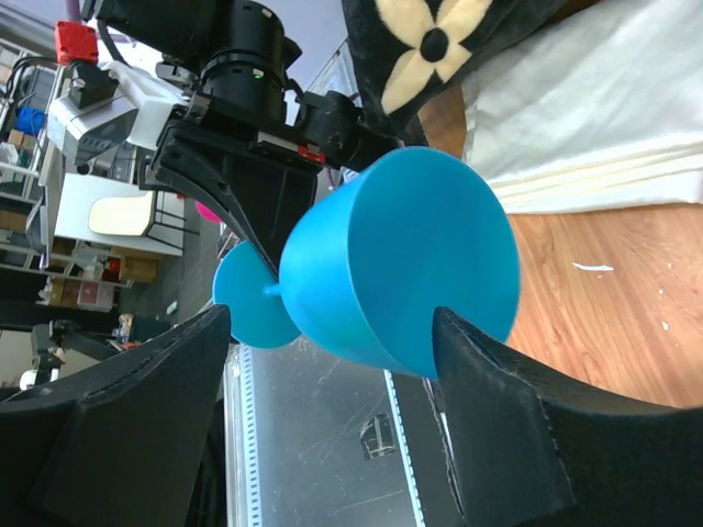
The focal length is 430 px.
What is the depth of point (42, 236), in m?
0.715
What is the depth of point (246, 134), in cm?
27.7
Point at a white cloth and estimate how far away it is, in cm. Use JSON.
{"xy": [584, 115], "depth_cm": 39.0}
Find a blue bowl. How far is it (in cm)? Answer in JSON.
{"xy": [413, 238], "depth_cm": 15.6}
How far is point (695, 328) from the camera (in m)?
0.305
